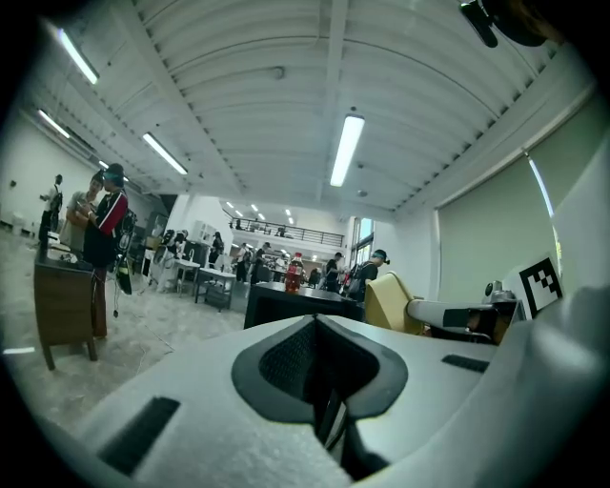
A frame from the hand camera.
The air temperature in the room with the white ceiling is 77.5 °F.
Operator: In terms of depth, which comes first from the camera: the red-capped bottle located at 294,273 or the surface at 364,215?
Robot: Looks like the red-capped bottle located at 294,273.
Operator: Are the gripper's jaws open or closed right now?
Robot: The gripper looks closed, with its two fingers meeting at the far tip.
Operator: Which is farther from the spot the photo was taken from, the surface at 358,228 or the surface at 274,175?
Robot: The surface at 358,228 is further away.
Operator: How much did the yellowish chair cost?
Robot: The photo can't show what the chair cost, so I can't tell.
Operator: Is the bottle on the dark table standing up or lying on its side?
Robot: The bottle is standing upright.
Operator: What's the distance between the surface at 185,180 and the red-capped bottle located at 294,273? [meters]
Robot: About 4.47 meters.
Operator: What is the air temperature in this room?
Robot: 77.5 °F
